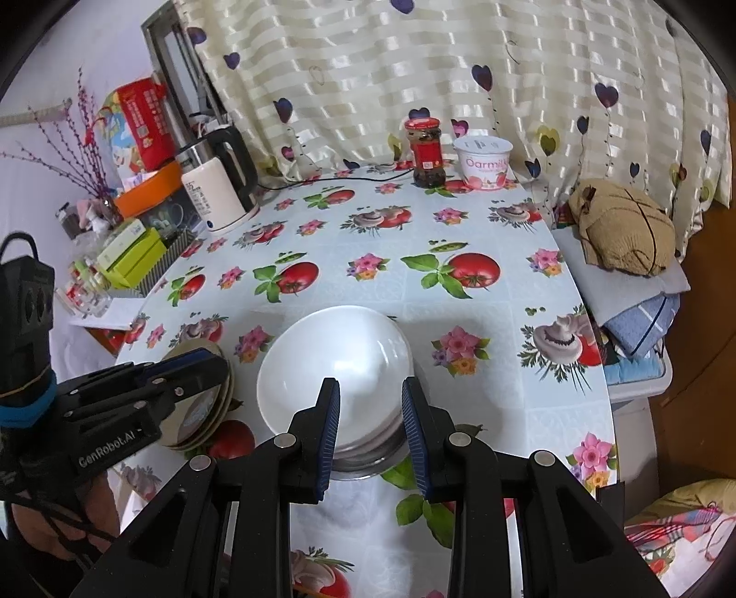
Looking through the camera, the spot at (197, 307) is about 422 mm away.
Checking the spot at (416, 547) against the spot at (487, 297), the farther from the camera turns out to be the spot at (487, 297).
The estimated distance from the spot at (197, 307) to the spot at (416, 547) is 460 mm.
